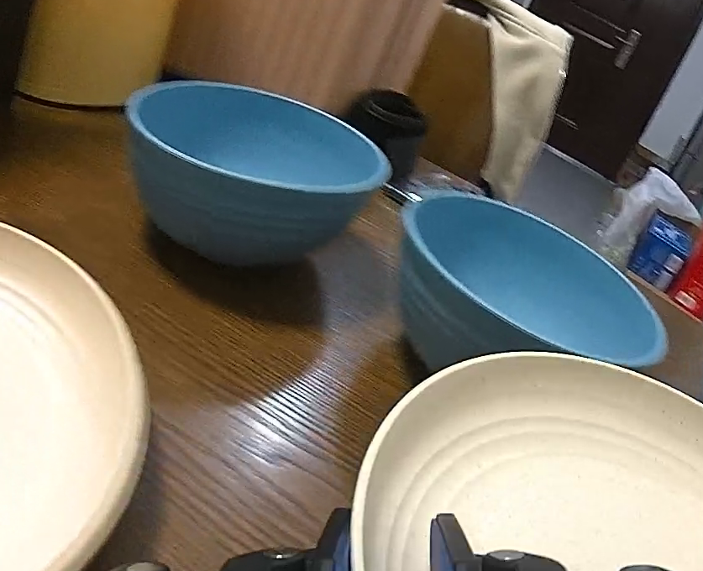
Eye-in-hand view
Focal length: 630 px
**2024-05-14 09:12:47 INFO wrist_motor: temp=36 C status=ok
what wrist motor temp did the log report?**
36 C

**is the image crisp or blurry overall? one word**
Blurry

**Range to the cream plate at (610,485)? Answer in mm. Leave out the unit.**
212

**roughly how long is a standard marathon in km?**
About 42.2 km

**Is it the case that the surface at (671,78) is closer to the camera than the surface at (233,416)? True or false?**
False.

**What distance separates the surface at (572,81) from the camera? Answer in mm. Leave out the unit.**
4433

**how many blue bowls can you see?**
There are two blue bowls.

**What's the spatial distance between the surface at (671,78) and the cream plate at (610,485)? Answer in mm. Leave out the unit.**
4761

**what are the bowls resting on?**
The bowls are resting on a brown wooden table.

